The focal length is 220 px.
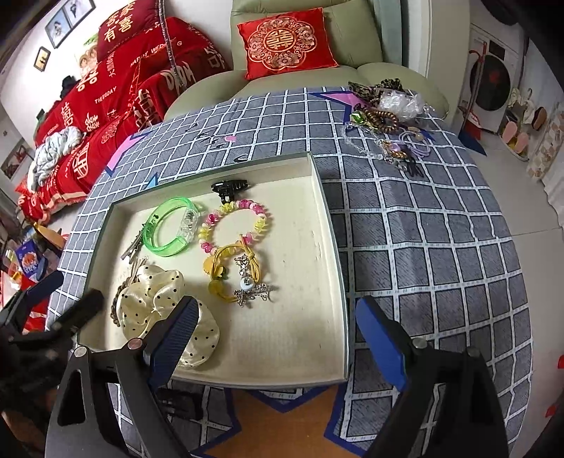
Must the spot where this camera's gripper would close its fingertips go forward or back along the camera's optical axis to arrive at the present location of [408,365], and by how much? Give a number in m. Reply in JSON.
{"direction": "back", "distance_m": 0.070}

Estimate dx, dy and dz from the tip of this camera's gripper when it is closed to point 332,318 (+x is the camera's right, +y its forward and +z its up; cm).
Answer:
(4.5, 3.4, -2.6)

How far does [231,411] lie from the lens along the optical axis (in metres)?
0.14

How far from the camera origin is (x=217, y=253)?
198 mm

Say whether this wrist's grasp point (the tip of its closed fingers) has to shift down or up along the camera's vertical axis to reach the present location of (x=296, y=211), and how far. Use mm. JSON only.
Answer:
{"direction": "up", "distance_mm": 66}

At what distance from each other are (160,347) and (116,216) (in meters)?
0.28

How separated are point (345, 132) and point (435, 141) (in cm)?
14.9

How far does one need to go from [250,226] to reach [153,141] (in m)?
0.37

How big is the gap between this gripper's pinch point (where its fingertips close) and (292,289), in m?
0.05

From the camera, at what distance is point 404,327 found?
147 millimetres

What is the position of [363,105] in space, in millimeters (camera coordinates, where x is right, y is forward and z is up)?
(158, 315, 245)

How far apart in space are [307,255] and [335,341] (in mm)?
80

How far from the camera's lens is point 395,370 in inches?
2.50

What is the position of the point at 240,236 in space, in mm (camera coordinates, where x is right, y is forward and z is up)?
(-34, 204, 4)

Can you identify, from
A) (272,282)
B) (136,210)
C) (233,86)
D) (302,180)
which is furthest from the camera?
(233,86)

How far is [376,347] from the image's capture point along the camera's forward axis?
0.270 ft

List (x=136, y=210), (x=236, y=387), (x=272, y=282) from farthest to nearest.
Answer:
1. (x=136, y=210)
2. (x=272, y=282)
3. (x=236, y=387)

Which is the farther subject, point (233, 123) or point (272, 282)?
point (233, 123)

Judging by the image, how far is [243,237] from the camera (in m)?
0.20

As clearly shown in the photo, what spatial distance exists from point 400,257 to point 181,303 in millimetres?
179

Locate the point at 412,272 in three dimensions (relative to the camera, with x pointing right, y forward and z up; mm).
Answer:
(122, 165, -29)

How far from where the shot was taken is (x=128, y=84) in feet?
3.17

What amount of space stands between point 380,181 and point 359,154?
53 millimetres

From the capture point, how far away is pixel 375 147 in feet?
0.82

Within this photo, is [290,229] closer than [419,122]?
Yes

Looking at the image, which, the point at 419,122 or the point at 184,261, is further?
the point at 419,122

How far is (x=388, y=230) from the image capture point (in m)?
0.19
